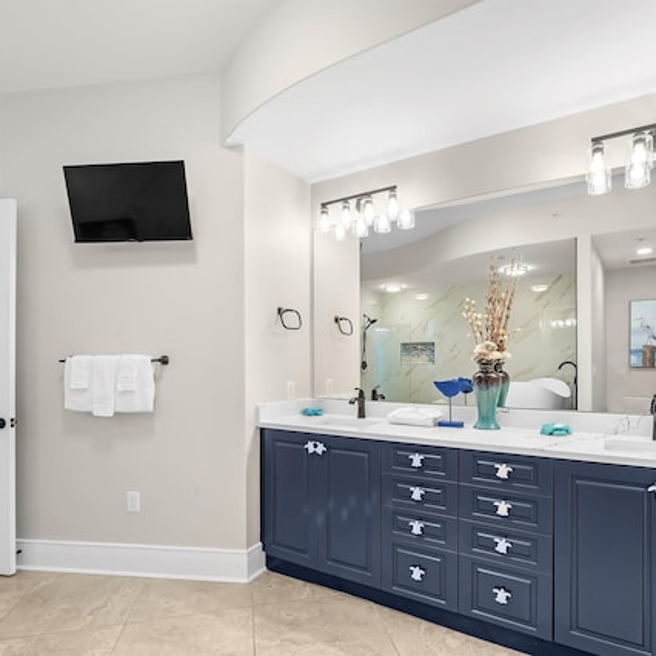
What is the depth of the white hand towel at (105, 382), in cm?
298.6
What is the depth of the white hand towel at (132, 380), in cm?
298.6
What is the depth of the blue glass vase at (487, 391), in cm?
271.7
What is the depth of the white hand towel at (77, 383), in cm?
301.8
